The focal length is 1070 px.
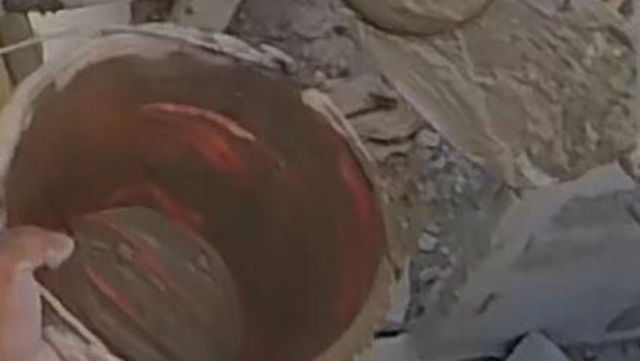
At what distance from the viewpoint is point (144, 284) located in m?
0.740

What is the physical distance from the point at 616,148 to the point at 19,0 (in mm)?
592

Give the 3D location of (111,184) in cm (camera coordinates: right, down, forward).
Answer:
(-14.8, 0.3, 75.5)

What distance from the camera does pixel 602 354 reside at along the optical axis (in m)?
2.812

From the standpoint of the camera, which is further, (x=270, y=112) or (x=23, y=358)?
(x=270, y=112)

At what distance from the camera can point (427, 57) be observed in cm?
50.6

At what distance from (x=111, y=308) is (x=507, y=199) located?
3.780 feet

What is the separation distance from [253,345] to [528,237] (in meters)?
1.284

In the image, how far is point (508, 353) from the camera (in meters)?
2.822

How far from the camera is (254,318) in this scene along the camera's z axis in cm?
73.5

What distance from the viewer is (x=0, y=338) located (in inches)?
19.29

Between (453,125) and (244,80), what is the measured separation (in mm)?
215

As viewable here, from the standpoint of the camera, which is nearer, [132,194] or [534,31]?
[534,31]

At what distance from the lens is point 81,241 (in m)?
0.745

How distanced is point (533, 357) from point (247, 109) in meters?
2.261

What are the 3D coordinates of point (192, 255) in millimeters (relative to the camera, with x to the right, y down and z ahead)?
(-92, 54, 766)

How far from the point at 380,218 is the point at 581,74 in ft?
0.642

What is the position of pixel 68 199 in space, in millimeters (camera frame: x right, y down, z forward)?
(-179, 13, 759)

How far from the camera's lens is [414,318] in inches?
113.17

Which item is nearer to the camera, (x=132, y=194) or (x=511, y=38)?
(x=511, y=38)

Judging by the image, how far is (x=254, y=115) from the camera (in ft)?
2.288
